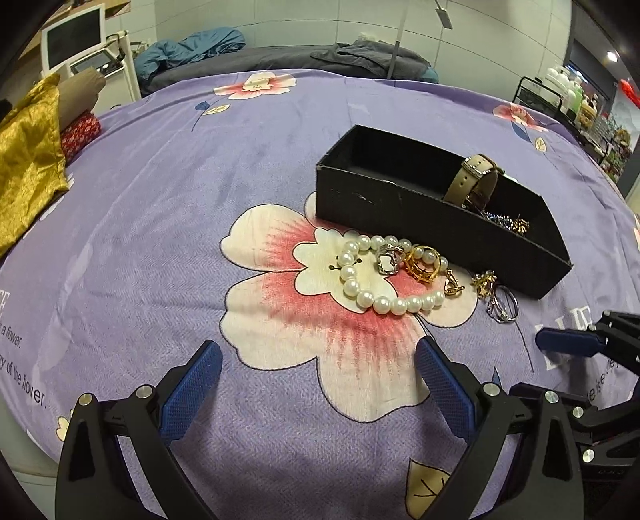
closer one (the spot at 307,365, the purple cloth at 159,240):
spot at 307,365
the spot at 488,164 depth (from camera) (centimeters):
13.8
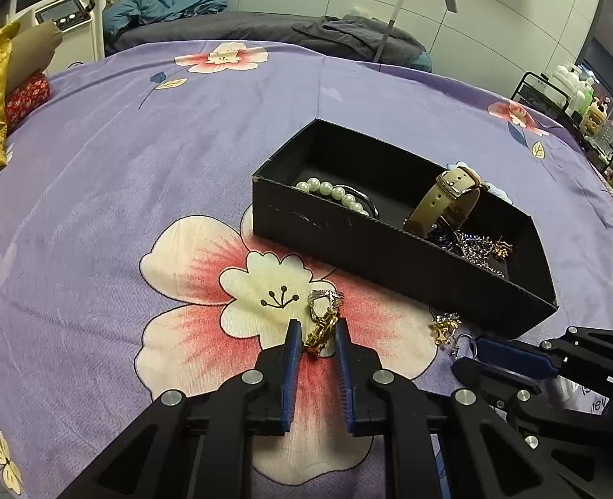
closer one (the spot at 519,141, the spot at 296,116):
spot at 296,116
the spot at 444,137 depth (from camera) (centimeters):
29.9
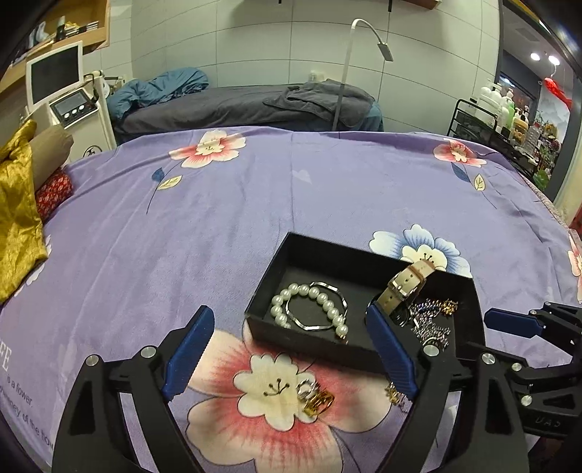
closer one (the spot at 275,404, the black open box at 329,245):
spot at 275,404
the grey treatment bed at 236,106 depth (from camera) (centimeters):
73.5
